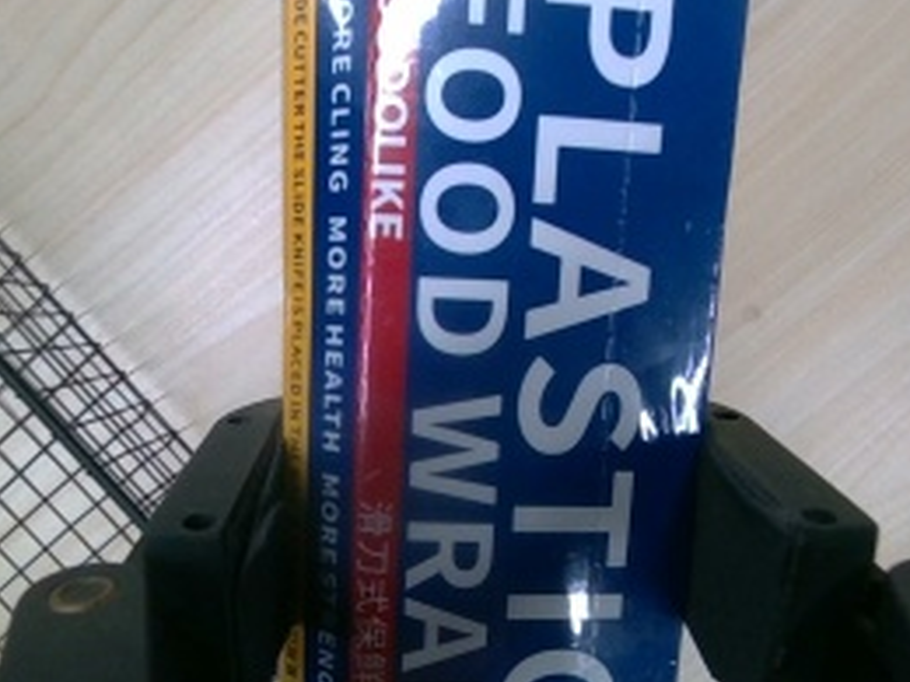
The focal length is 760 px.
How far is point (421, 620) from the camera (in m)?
0.08
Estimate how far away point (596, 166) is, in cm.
7.3
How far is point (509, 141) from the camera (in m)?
0.07
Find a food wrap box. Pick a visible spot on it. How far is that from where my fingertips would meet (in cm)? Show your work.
Where the fingertips would meet: at (467, 456), depth ≈ 11.4 cm
Food wrap box: at (512, 113), depth ≈ 7.1 cm
Forward = object depth - fingertip depth = 7.1 - 11.4 = -4.3 cm
Right of the fingertips ≈ 0.1 cm
Down from the fingertips ≈ -3.5 cm
Total distance = sqrt(forward^2 + right^2 + down^2) = sqrt((-4.3)^2 + 0.1^2 + (-3.5)^2) = 5.5 cm
